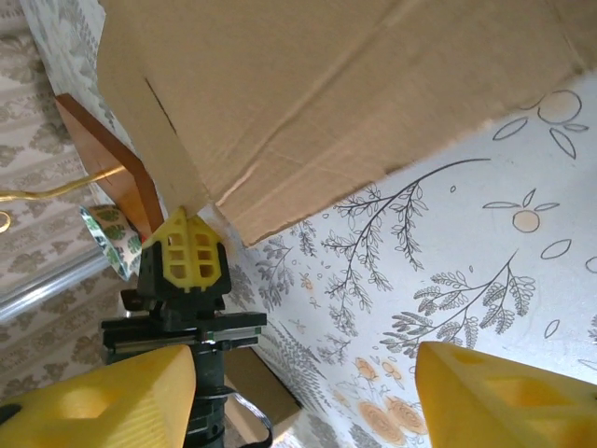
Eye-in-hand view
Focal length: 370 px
### fingers to the cardboard near (x=339, y=67) how far
Report lengths in cm.
9.7 cm

